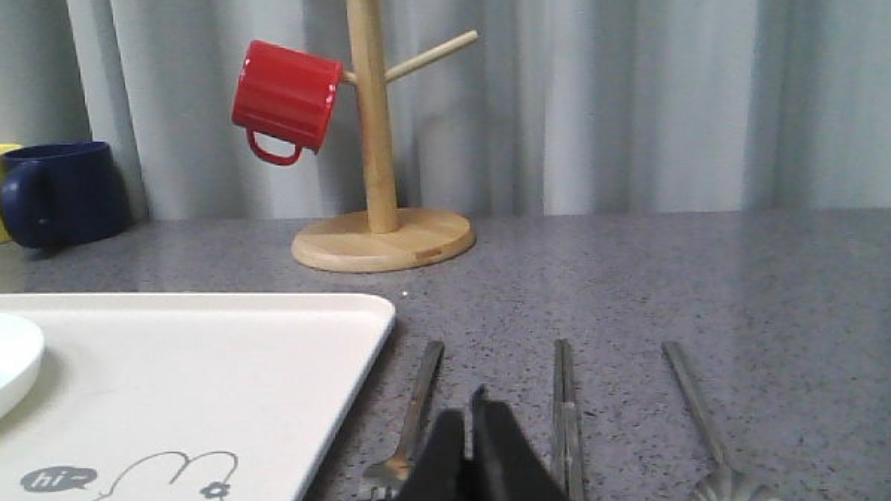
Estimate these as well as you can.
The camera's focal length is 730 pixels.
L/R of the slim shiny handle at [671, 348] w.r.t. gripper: right
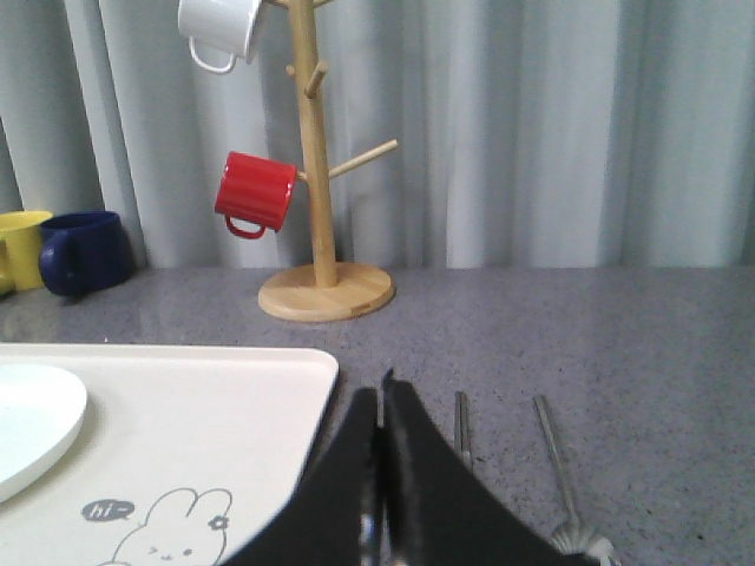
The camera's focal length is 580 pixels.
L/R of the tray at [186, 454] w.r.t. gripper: left
